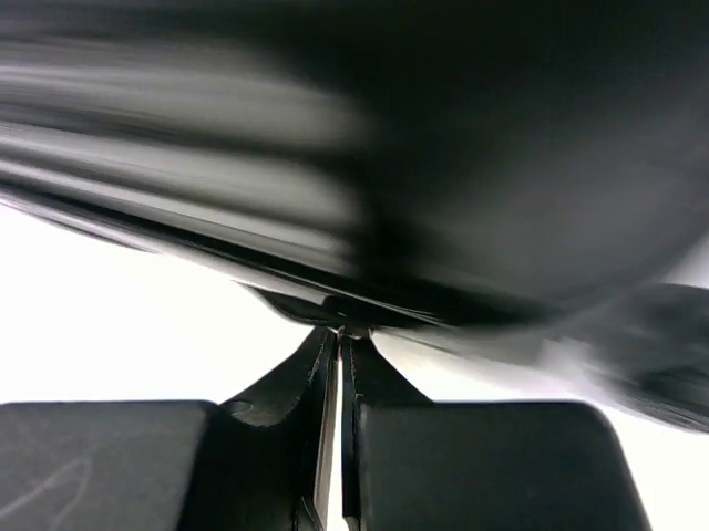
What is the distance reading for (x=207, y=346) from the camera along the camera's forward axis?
25.0 cm

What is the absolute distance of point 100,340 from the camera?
280mm

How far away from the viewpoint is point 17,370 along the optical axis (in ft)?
0.96

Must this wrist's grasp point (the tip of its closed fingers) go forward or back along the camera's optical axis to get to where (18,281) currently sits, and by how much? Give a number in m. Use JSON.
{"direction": "forward", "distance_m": 0.175}

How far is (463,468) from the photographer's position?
1.19 inches

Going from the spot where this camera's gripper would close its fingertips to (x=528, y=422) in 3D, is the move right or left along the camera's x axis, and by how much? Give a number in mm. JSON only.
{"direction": "right", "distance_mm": 18}

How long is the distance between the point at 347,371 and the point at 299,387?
0.01 m

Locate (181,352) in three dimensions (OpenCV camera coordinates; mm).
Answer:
(-100, 48, 255)

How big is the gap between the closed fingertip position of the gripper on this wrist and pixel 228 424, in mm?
113

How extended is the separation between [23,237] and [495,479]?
0.41m

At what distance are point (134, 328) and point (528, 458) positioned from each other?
0.29 metres

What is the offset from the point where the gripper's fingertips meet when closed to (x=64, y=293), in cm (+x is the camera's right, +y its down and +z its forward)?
(-19.6, -0.3, 15.6)

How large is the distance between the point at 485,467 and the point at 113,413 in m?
0.03

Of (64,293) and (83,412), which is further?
(64,293)

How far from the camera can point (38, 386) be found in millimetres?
281

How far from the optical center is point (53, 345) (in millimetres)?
290

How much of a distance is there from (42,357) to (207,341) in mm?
129

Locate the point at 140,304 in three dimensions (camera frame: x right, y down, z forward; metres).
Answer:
(-0.136, 0.022, 0.280)

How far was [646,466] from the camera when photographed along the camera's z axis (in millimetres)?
172

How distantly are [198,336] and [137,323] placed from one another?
50 millimetres

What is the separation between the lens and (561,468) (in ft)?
0.10

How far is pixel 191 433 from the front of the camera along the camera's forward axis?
1.27 inches

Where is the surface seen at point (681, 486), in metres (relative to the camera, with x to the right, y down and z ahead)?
(0.128, 0.084, 0.168)
